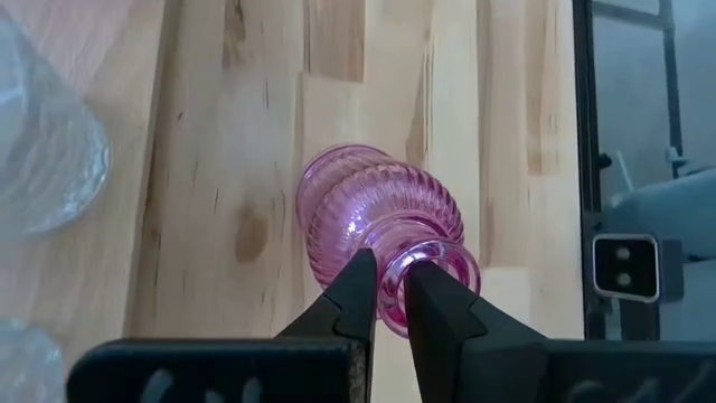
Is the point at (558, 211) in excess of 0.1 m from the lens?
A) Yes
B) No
A
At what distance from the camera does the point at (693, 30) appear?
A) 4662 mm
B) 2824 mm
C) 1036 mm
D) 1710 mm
D
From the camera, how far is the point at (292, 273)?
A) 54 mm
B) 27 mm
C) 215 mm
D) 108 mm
C
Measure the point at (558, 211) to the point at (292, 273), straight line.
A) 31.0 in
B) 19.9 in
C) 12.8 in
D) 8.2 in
D
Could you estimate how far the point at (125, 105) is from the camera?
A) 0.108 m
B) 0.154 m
B
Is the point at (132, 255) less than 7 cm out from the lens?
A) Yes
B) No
B
